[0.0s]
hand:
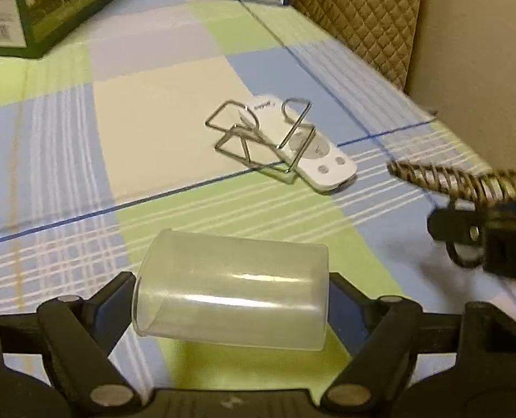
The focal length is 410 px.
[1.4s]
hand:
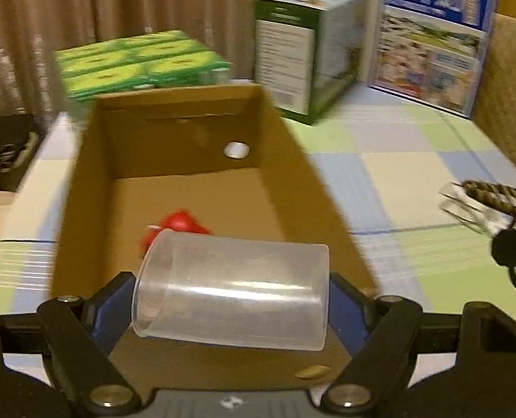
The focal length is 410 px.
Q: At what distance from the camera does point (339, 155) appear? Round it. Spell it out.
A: Sixty-one centimetres.
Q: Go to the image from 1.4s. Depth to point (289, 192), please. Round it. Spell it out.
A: Forty-three centimetres.
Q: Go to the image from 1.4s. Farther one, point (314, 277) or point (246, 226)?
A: Point (246, 226).
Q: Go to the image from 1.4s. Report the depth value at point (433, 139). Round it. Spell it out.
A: Sixty-seven centimetres.
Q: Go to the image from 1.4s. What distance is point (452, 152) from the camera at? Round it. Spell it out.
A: Sixty-four centimetres.
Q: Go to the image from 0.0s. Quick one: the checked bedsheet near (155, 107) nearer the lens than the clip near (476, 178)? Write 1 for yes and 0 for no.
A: 0
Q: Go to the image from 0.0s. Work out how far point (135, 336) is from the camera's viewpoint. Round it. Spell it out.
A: Twenty-one centimetres.
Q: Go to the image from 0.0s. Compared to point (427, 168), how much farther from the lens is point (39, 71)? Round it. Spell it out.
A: Nineteen centimetres.
